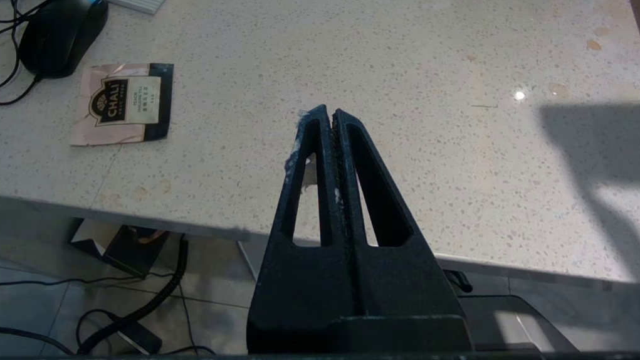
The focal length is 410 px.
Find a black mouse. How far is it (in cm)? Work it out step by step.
Position in the image: (64, 25)
Endpoints: (35, 13), (87, 49)
Apparent span = √((87 − 35)² + (49 − 13)²) = 63 px
Physical span ≈ 6.3 cm
Depth = focal length × physical span ÷ apparent span = 410 × 6.3 ÷ 63 = 41.0 cm
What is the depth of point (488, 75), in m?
0.412
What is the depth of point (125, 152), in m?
0.372
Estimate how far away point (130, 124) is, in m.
0.380
